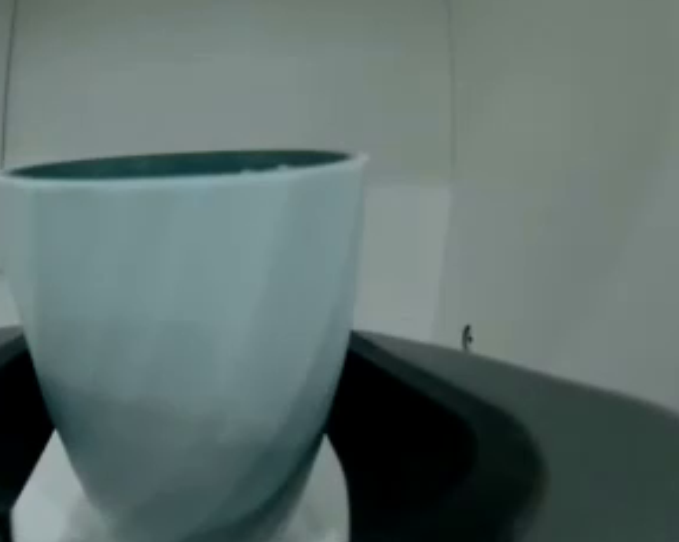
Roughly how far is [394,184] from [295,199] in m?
0.215

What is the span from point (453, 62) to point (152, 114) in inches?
8.66

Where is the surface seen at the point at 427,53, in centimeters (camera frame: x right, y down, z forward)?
(7.0, -13.9, 22.6)

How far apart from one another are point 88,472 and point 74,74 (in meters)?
0.286

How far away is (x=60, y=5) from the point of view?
175 mm

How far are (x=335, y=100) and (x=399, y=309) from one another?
15.6 cm

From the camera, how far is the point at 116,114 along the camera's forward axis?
214mm

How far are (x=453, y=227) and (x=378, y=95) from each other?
0.101m

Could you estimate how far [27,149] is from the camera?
212 mm

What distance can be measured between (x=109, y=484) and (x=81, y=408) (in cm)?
2.6

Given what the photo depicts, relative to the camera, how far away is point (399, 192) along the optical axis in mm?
254

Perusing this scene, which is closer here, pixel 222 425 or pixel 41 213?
pixel 41 213

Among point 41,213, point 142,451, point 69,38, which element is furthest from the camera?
point 69,38

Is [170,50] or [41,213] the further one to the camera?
[170,50]

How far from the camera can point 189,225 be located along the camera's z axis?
40 mm

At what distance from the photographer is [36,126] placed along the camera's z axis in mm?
207

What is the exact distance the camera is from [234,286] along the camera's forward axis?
0.047m

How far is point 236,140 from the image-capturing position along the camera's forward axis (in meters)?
0.231

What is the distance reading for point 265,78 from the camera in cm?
22.0

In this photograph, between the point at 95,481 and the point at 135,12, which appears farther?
the point at 135,12

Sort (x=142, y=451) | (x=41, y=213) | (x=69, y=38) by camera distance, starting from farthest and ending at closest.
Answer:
(x=69, y=38)
(x=142, y=451)
(x=41, y=213)

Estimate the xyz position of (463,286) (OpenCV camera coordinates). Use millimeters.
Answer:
(78, 11, 247)

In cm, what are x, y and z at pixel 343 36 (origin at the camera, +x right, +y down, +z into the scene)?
(1.3, -15.4, 21.7)
